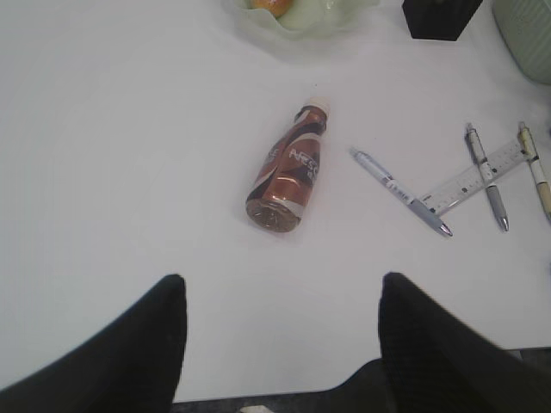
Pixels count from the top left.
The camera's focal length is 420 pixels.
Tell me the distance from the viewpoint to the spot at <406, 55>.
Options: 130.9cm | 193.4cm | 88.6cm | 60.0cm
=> 60.0cm
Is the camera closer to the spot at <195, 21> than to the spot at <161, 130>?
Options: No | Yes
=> No
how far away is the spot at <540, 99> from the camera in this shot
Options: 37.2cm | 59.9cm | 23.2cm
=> 59.9cm
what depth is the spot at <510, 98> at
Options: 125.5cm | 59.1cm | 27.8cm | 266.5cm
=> 59.1cm
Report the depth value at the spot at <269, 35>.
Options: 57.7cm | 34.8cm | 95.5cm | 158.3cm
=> 57.7cm
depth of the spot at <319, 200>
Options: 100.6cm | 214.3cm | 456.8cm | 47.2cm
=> 47.2cm
